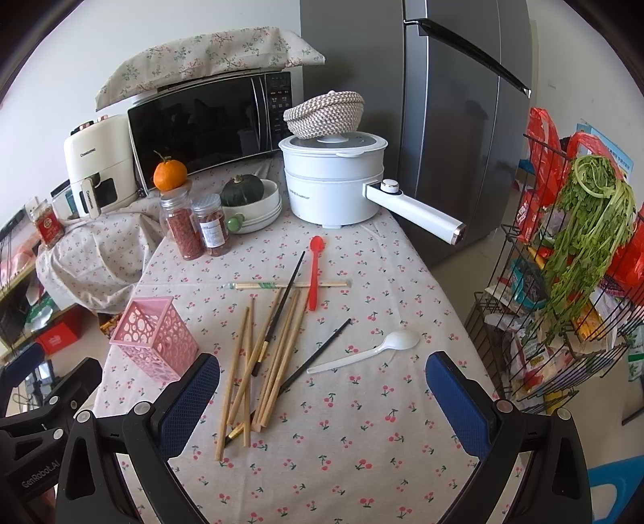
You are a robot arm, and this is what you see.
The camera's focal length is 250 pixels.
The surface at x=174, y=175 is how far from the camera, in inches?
Close to 17.0 in.
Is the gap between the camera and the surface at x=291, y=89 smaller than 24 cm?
No
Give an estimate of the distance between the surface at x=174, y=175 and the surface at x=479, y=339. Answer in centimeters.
About 76.9 cm, straight-line.
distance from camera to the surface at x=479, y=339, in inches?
About 18.7 in from the camera.
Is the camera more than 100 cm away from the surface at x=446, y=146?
No
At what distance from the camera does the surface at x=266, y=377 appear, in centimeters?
Looks like 28.6 cm.
